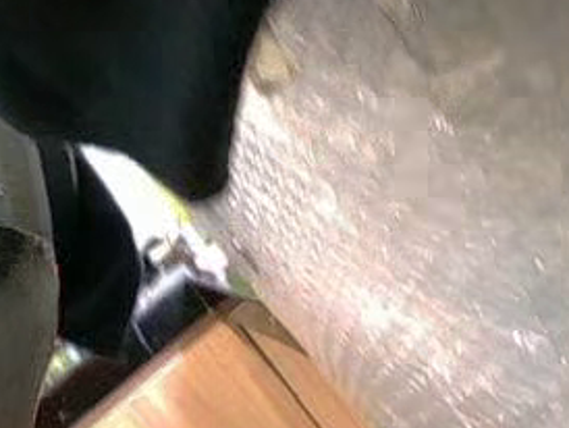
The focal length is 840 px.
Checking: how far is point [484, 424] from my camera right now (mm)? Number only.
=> 205
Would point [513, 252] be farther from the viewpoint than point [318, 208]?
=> no
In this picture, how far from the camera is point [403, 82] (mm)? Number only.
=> 133
